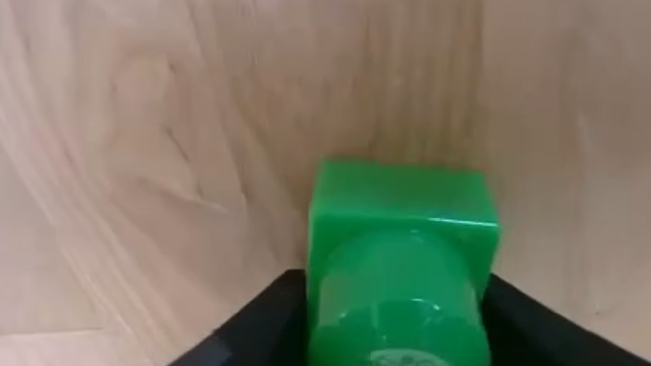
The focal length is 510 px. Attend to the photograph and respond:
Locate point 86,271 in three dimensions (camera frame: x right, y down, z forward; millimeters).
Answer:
(-56, 21, 118)

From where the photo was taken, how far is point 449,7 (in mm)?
85

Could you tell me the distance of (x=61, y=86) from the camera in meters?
0.097

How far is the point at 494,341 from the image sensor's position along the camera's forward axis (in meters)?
0.082

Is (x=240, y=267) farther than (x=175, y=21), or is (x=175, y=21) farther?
(x=240, y=267)

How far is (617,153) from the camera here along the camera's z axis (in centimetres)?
9.4

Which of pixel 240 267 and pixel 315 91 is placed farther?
pixel 240 267

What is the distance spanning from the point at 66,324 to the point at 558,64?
0.126 meters

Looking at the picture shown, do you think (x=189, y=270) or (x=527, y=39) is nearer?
(x=527, y=39)

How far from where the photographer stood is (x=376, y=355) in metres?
0.072

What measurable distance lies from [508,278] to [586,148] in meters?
0.033

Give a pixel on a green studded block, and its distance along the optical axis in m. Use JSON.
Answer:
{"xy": [399, 318], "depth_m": 0.071}

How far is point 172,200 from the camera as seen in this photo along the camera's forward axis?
0.107 metres

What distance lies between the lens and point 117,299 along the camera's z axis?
0.121m

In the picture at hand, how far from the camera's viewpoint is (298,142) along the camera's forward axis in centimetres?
9.8

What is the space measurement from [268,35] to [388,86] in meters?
0.023

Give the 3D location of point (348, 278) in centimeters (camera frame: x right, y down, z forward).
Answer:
(0.3, 1.5, 7.8)
